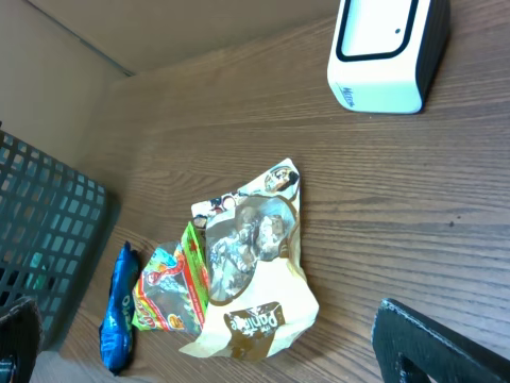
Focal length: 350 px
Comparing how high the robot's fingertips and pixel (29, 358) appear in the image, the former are higher.
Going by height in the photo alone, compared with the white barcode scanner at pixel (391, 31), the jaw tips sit lower.
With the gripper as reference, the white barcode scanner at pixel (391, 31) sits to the right.
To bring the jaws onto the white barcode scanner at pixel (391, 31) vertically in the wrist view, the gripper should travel 73 millimetres up.
